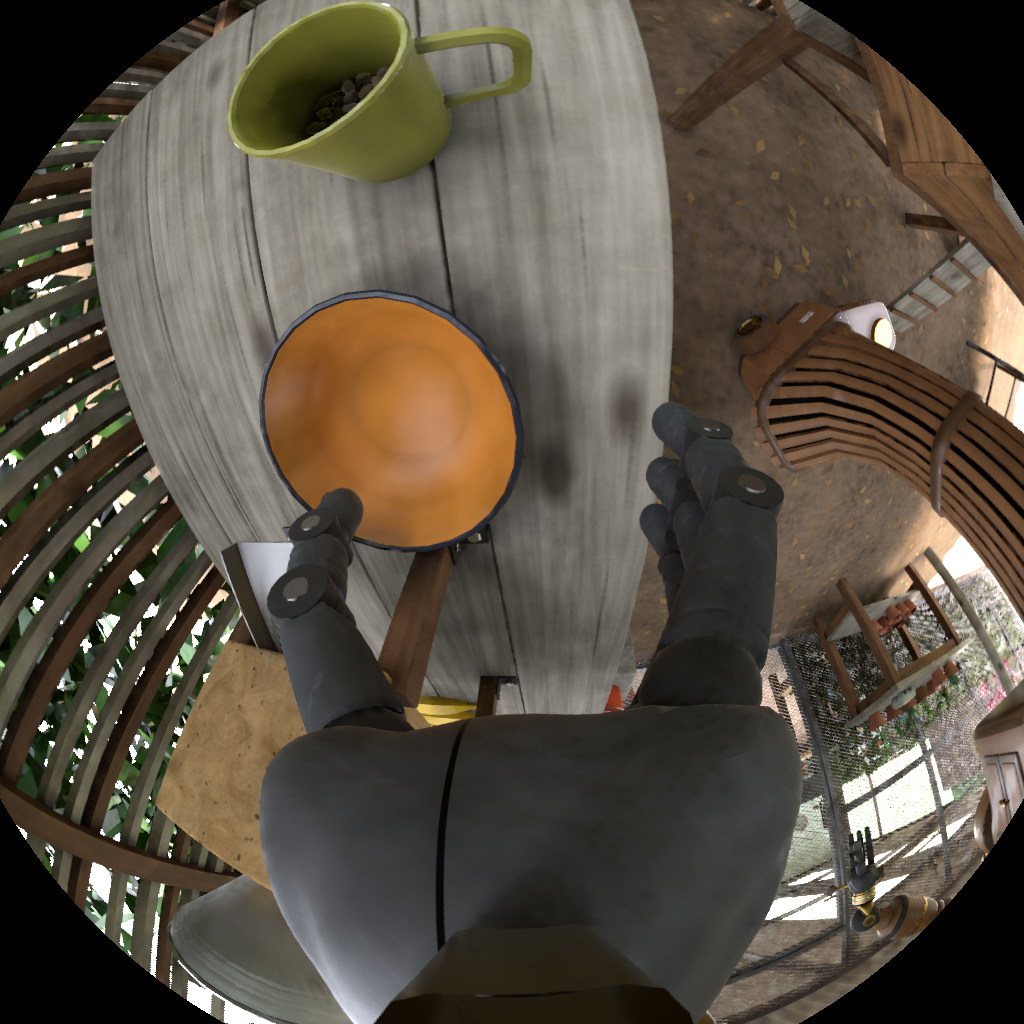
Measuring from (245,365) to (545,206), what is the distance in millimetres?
260

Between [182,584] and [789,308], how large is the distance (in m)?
1.68

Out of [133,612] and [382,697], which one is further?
[133,612]

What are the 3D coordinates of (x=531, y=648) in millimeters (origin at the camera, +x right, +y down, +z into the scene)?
(25, 173, 424)

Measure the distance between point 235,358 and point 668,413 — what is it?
0.32 m

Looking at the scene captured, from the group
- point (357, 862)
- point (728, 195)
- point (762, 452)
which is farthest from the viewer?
point (762, 452)

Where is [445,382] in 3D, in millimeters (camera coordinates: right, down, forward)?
(-45, -88, 227)

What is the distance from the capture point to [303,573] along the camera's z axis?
0.295ft

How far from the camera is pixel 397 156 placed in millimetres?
111

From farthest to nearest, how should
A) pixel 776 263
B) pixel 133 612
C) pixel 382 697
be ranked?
pixel 776 263 > pixel 133 612 > pixel 382 697

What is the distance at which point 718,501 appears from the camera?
6.9 centimetres

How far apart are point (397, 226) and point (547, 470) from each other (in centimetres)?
20.8

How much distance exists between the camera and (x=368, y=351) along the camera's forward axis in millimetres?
211

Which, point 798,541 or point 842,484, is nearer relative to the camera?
point 842,484

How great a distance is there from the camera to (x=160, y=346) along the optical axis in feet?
0.65

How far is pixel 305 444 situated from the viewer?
8.75 inches

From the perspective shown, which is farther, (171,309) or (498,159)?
(171,309)

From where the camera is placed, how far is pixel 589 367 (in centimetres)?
21.8

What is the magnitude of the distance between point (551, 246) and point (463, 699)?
62.3 centimetres

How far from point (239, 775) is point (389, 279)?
318mm

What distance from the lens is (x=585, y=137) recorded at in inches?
4.81

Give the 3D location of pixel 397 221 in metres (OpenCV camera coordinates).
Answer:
(-0.072, -0.184, 0.162)

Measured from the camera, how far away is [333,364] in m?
0.21
